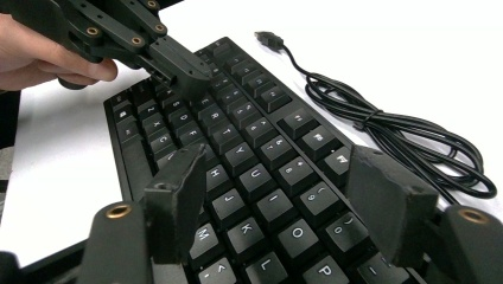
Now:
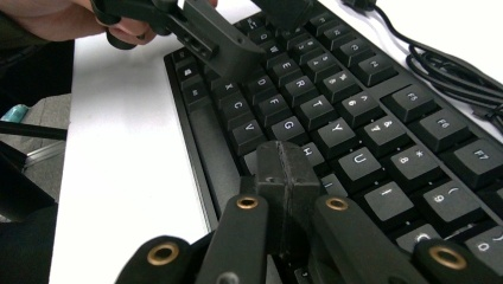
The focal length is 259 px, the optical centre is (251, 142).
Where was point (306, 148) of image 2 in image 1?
[215, 169]
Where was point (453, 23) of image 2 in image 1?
[343, 55]
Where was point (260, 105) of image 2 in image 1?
[181, 138]
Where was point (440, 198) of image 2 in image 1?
[312, 197]
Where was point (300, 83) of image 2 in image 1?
[215, 115]
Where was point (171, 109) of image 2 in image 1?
[108, 147]
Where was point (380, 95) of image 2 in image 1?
[277, 119]
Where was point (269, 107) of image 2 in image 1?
[188, 138]
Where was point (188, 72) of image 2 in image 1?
[123, 114]
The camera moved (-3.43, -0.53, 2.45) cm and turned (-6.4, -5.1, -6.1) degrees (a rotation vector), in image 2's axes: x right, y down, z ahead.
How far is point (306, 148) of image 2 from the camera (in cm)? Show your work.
Same point in image 1: (215, 169)
Lens distortion: small
With the camera's turn undone = (215, 169) rotated by (6.4, 5.1, 6.1) degrees = (237, 137)
Parallax in x = 237 - 306 = -69 px
Pixels from centre = 237 - 251 = -14 px
Depth = (focal length * move right - pixels from centre * move ahead) / parallax = (259 * (-3.43) - (-14) * 2.45) / (-69) = (-888.37 - (-34.3)) / (-69) = -854.07 / (-69) = 12.4 cm
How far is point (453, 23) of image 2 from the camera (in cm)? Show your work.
Same point in image 1: (343, 55)
Lens distortion: small
With the camera's turn undone = (343, 55) rotated by (6.4, 5.1, 6.1) degrees = (386, 30)
Parallax in x = 386 - 453 = -67 px
Pixels from centre = 386 - 251 = 135 px
Depth = (focal length * move right - pixels from centre * move ahead) / parallax = (259 * (-3.43) - 135 * 2.45) / (-67) = (-888.37 - 330.75) / (-67) = -1219.12 / (-67) = 18.2 cm
